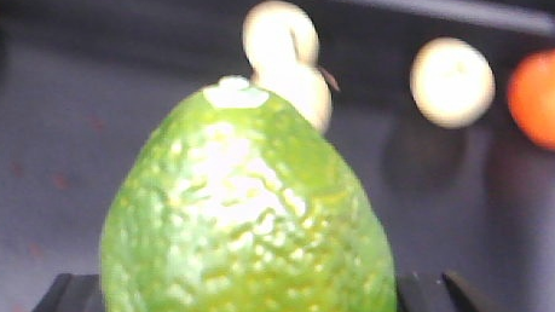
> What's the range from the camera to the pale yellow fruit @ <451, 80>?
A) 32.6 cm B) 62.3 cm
B)
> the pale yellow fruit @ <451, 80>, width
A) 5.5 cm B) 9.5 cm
B)
